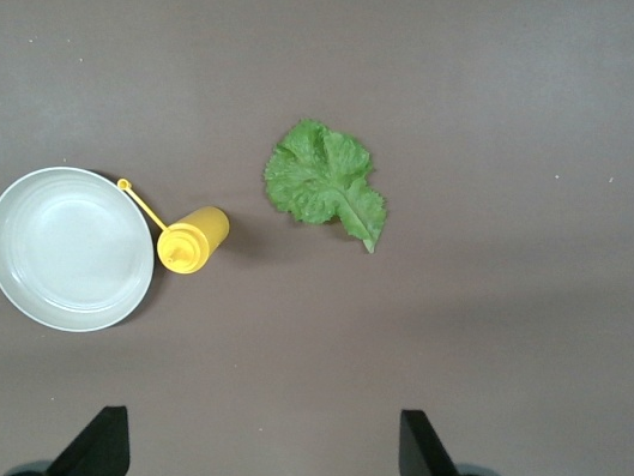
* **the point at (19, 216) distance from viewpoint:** 0.53 meters
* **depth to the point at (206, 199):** 0.55 meters
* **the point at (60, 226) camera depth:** 0.54 meters
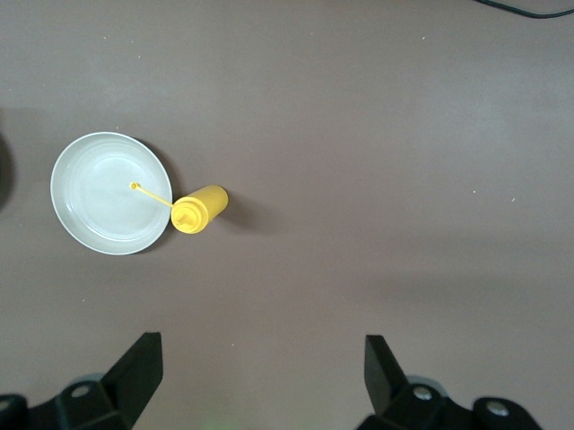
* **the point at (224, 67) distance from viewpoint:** 0.53 meters
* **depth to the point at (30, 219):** 0.59 meters
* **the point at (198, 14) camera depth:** 0.52 meters
